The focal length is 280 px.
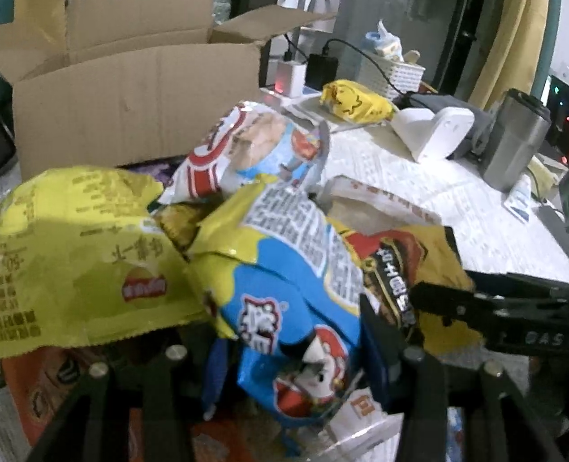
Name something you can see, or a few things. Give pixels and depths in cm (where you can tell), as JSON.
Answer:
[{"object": "yellow chip bag", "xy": [71, 257], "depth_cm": 8.2}, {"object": "open cardboard box", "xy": [138, 96], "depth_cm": 20.3}, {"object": "orange bag", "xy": [49, 391]}]

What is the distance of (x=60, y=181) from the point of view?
90mm

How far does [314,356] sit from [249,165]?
11.3 centimetres

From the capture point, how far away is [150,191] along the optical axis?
0.432 feet

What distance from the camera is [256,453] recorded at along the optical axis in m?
0.096

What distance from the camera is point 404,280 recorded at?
0.559ft

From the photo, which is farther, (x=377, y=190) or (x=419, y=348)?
(x=377, y=190)

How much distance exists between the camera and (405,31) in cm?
70.3

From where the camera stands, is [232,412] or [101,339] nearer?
[101,339]

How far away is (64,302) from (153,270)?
4.1 centimetres

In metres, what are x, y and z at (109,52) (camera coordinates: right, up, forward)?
(-0.290, 0.295, 0.312)

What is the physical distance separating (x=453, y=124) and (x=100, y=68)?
0.406m

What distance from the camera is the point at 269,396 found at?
8.1 centimetres

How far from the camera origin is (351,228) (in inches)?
8.09

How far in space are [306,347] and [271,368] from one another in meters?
0.015

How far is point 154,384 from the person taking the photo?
2.45 inches

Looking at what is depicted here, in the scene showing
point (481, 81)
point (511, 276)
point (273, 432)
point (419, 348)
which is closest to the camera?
point (419, 348)

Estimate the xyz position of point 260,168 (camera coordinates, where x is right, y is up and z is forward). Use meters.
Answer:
(-0.014, 0.036, 0.157)
